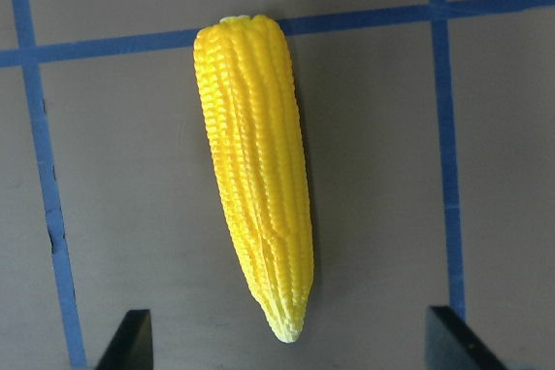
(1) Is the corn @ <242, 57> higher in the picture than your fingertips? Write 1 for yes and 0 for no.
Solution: 1.
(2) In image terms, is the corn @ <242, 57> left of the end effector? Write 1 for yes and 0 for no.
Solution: 1
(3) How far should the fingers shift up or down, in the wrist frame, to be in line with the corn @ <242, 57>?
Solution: Offset is 9.9 cm up.
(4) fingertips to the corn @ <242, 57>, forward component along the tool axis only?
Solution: Roughly 6.8 cm ahead of the tips.
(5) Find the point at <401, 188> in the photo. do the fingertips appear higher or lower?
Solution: The fingertips are lower in the photo.
